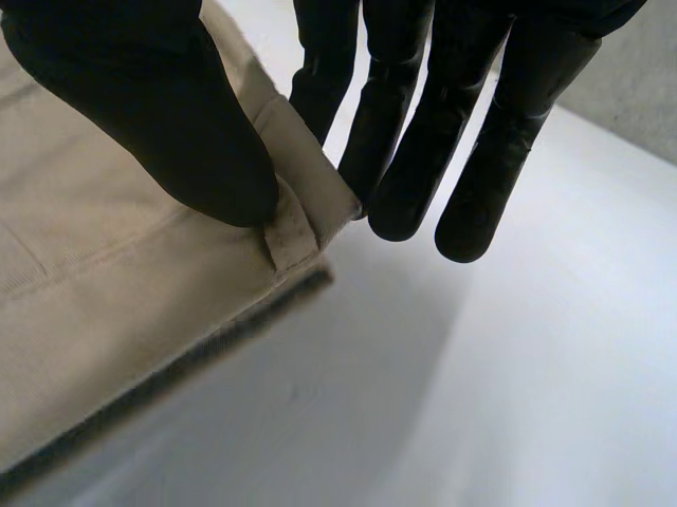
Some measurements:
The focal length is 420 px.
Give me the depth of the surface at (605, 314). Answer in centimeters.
23.3 cm
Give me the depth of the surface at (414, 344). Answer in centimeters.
17.5 cm
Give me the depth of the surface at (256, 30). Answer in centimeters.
41.6 cm
